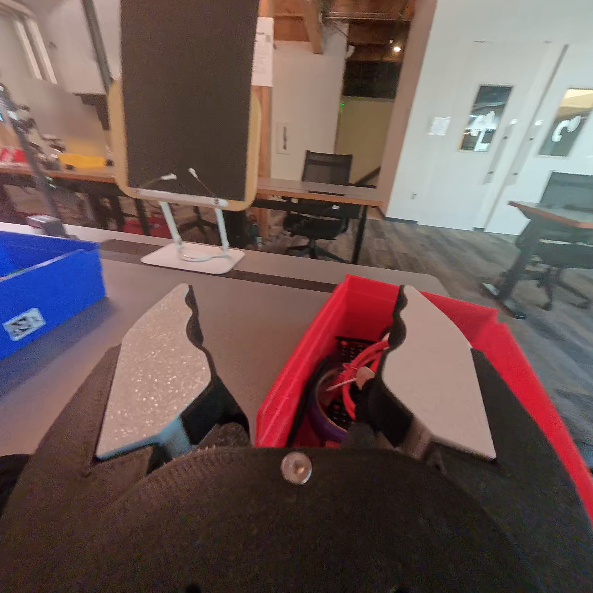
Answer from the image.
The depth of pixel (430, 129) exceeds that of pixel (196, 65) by 3.301 m.
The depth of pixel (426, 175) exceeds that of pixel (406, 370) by 4.018 m.
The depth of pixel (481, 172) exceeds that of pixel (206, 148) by 3.403 m.
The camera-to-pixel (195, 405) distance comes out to 0.066 m.
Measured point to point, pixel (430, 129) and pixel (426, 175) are 0.639 m apart.
